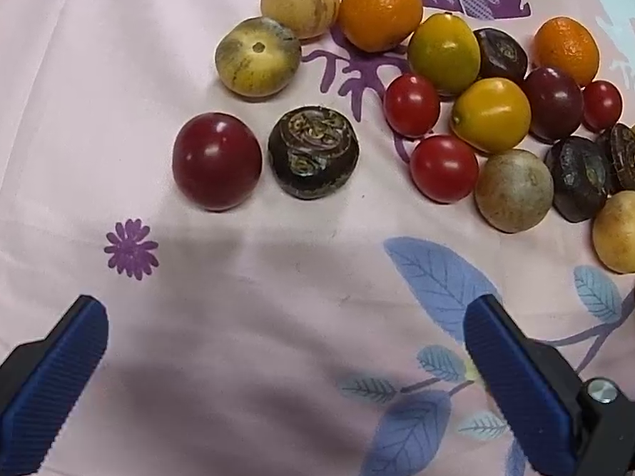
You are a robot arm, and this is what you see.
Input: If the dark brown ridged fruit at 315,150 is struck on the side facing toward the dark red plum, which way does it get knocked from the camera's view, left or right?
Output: right
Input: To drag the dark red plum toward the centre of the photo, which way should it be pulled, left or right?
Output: right
